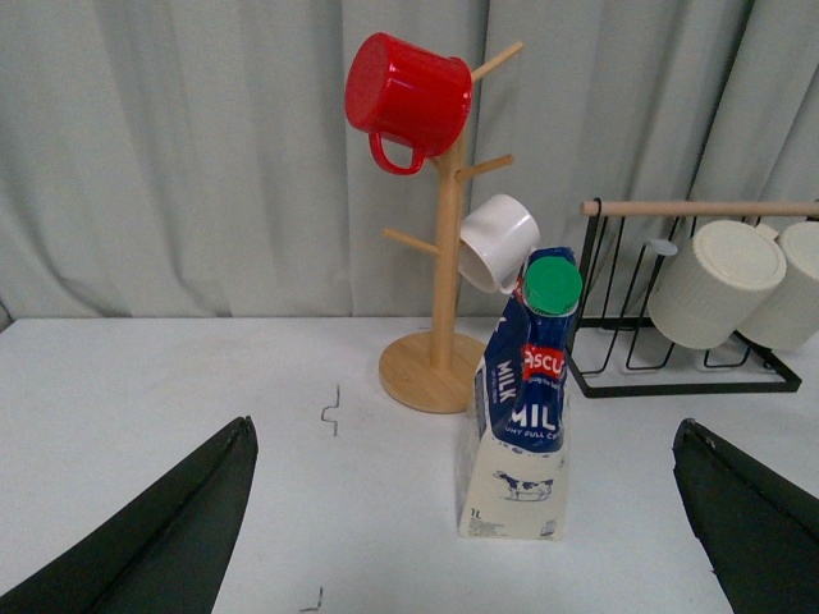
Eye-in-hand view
1. If the green cap located at column 553, row 282 must end up exactly halfway across the photo, which way does it travel, left or right?
(A) right
(B) left
B
2. If I put my fingers on the right side of the green cap located at column 553, row 282, from the camera's view, are they between the green cap located at column 553, row 282 and the wooden mug tree?
(A) yes
(B) no
B
3. Which of the wooden mug tree or the green cap located at column 553, row 282 would a ball rolled straight from the camera at constant speed hit first, if aimed at each in turn?
(A) the green cap
(B) the wooden mug tree
A
